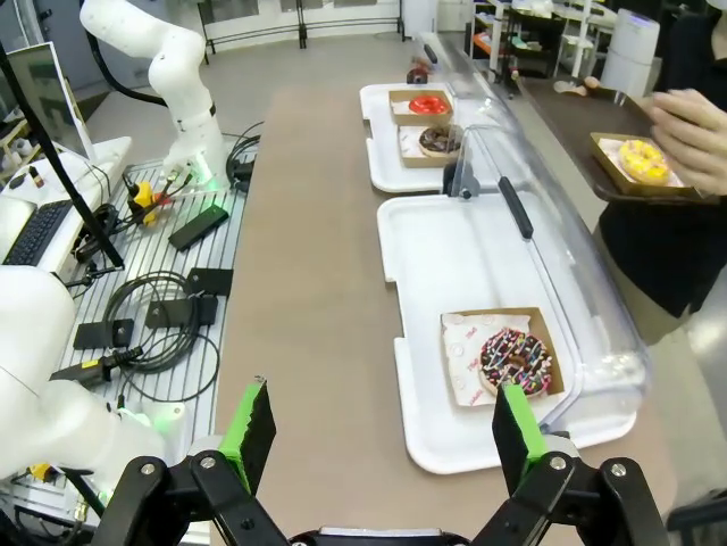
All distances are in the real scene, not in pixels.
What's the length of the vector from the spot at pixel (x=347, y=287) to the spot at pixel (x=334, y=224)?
14.1 centimeters.
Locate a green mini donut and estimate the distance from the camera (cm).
I'd need a view that shows the green mini donut, and this one doesn't.
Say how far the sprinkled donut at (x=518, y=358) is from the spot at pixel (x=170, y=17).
451.3 centimeters.
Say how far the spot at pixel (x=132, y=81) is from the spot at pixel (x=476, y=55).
351.1 centimeters.
